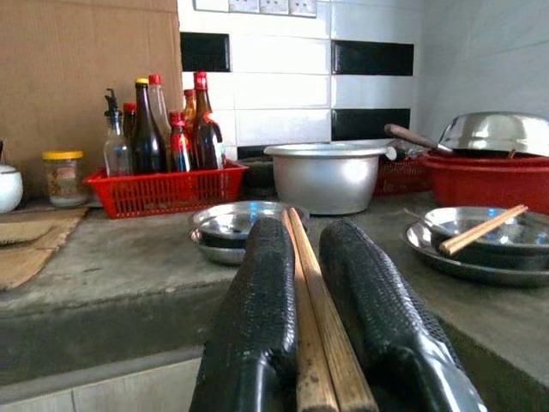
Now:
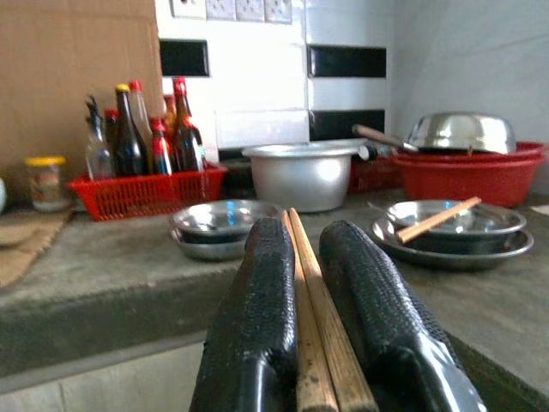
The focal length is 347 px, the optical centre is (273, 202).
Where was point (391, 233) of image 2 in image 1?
[427, 240]
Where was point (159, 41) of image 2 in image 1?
[181, 35]
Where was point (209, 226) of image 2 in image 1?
[230, 228]
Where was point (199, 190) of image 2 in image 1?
[218, 189]
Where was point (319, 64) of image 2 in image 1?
[343, 61]
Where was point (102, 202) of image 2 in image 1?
[119, 199]
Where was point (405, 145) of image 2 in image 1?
[439, 146]
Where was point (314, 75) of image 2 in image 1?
[338, 71]
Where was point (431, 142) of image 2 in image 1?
[466, 144]
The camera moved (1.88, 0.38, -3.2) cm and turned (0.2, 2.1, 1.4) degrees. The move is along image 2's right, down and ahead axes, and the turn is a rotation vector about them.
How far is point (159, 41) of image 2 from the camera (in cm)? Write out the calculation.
Same point in image 1: (181, 35)
Lens distortion: small
Without the rotation = (181, 35) rotated by (-0.2, -2.1, -1.4) degrees = (163, 37)
Shift in x = 163 - 159 = 4 px, too small to triangulate
Depth: about 87.8 cm
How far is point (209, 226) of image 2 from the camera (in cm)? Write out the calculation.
Same point in image 1: (230, 228)
Lens distortion: small
Without the rotation = (230, 228) rotated by (-0.2, -2.1, -1.4) degrees = (218, 231)
Shift in x = 218 - 209 = 9 px, too small to triangulate
Depth: about 54.5 cm
